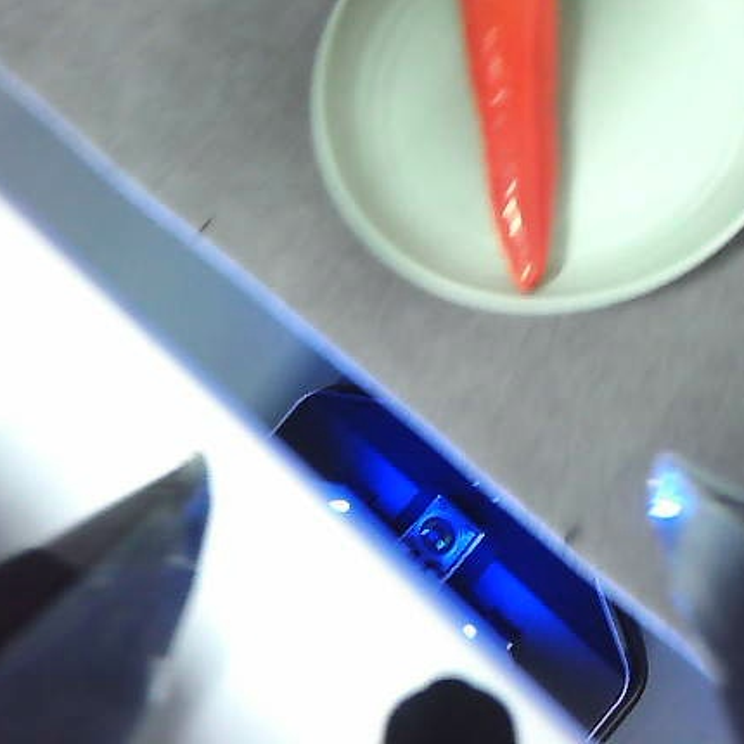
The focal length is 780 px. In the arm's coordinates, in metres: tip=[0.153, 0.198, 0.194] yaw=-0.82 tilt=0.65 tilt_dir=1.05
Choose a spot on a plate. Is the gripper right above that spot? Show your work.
Plate: at (684, 141)
Going straight down, the gripper lands at: (537, 503)
Gap right in the image ≈ 0.064 m
Gap up in the image ≈ 0.144 m
Image right, in the arm's axes = (cos(yaw), sin(yaw)) = (cos(-0.82), sin(-0.82)) = (0.682, -0.731)
Image up, in the arm's axes = (-sin(yaw), cos(yaw)) = (0.731, 0.682)
Move = gap right × image right + gap up × image up = 0.064 × (0.682, -0.731) + 0.144 × (0.731, 0.682) = (0.149, 0.051) m
Target = tip + move = (0.153, 0.198) + (0.149, 0.051) = (0.302, 0.249) m
Distance to move = √(0.149² + 0.051²) = 0.157 m
Lined up (within 0.02 m)? 0.157 ≥ 0.02, so no
